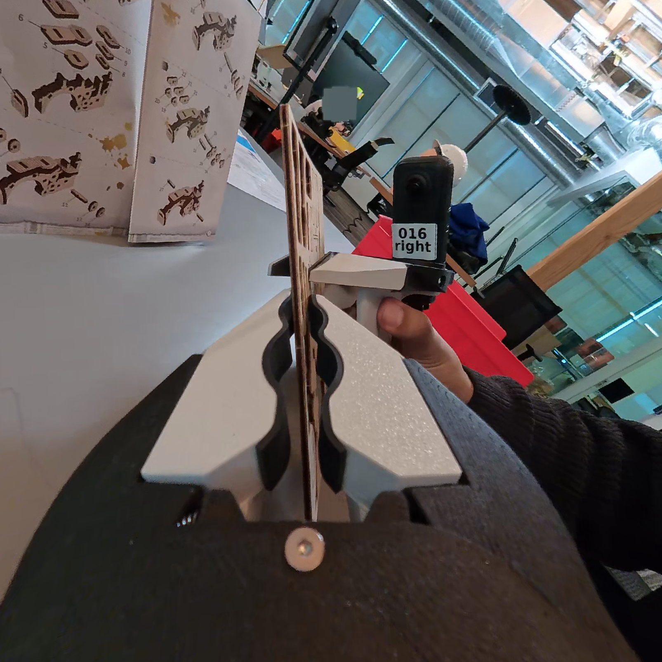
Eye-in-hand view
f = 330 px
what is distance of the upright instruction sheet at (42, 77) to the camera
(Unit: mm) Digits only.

134

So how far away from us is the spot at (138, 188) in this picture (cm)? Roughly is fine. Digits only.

20

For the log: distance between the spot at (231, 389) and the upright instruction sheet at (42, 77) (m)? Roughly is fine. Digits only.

0.17

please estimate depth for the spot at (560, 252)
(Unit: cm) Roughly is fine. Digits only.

256

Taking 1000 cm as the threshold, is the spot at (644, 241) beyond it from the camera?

No

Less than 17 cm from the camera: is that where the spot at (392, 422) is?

Yes

